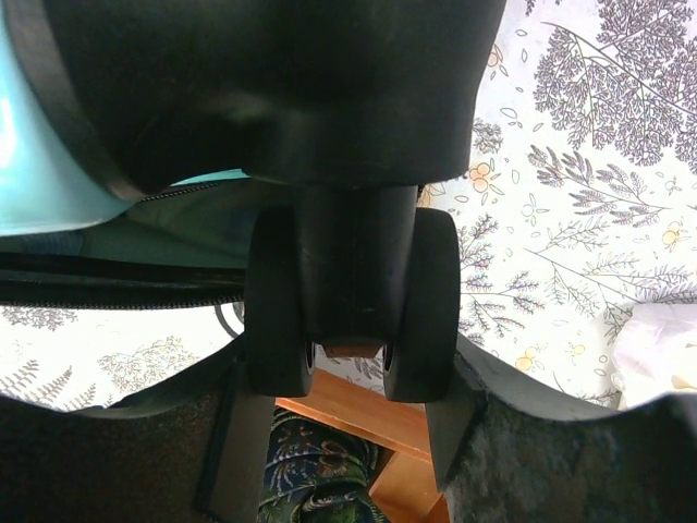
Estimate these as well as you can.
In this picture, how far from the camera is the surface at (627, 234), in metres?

0.286 metres

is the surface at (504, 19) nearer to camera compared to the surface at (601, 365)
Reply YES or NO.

YES

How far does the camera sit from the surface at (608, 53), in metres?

0.250 metres

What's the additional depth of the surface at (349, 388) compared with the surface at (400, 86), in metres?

0.214 metres

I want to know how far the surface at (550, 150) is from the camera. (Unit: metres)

0.264 metres

